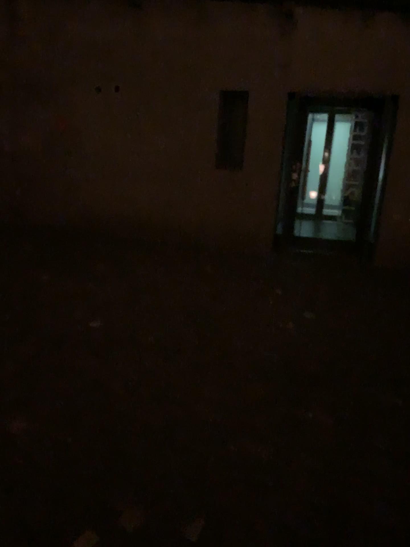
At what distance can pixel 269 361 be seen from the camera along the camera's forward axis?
3002 millimetres

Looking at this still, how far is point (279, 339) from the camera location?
10.9 feet

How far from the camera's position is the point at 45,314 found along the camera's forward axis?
139 inches

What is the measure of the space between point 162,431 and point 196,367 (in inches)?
26.2

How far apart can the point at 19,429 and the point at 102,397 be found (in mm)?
452

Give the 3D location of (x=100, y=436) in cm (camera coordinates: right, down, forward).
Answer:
(-50, 81, 221)

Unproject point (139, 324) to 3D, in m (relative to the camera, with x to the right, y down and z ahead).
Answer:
(-0.49, 0.43, 3.45)

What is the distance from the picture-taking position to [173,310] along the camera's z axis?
3756 mm

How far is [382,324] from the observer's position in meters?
3.65

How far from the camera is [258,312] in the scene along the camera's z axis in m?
3.80

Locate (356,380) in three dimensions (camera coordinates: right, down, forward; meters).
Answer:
(0.93, 0.69, 2.81)

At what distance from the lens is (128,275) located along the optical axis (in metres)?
4.48

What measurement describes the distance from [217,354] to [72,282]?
181 centimetres

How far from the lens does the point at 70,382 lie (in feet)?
8.69

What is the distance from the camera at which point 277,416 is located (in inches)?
95.2
